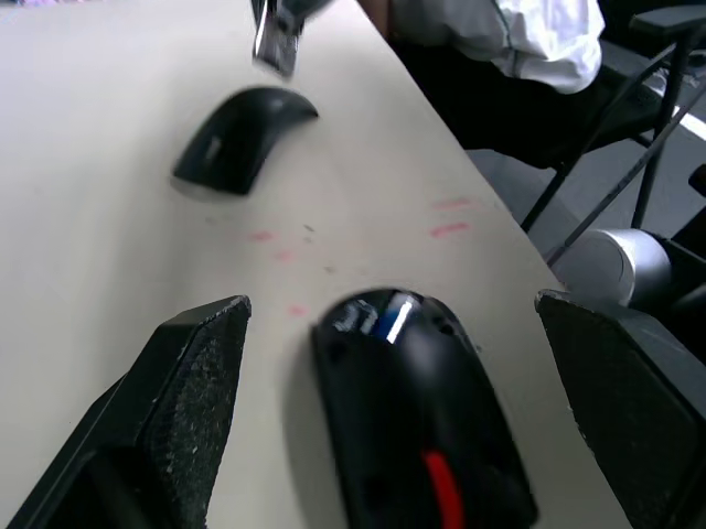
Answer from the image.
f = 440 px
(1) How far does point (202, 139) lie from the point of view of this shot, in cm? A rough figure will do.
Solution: I'd say 27 cm.
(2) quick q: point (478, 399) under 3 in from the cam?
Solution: no
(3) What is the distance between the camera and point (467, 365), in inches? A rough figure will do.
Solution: Around 6 in.
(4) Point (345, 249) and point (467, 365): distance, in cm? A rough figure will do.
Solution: roughly 9 cm
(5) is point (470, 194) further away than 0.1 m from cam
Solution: yes
